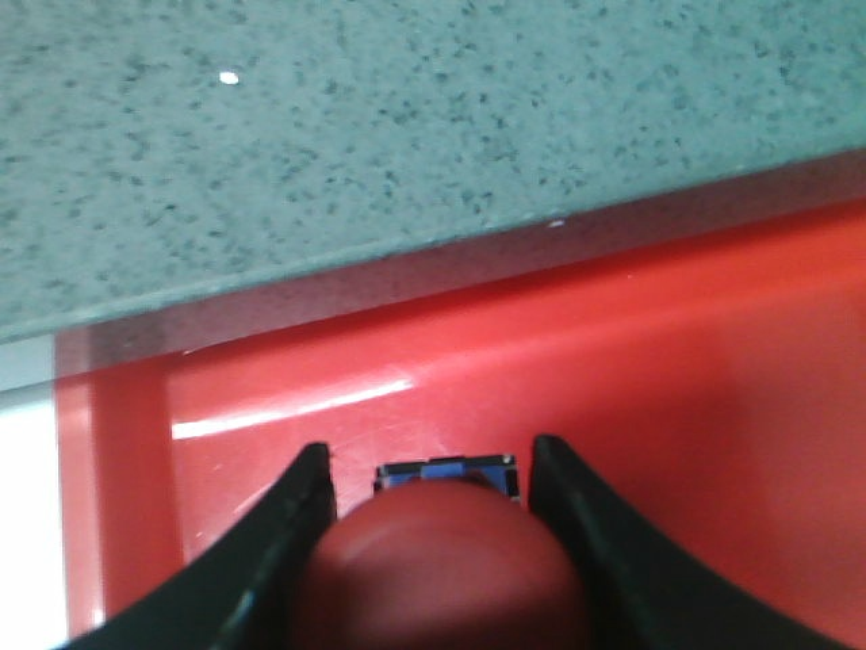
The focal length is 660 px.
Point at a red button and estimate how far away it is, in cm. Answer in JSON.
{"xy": [441, 562], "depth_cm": 8.0}
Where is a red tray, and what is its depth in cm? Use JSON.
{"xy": [702, 352], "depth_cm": 22.3}
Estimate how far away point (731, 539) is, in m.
0.21
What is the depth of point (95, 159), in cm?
16.2
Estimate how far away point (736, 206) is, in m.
0.17
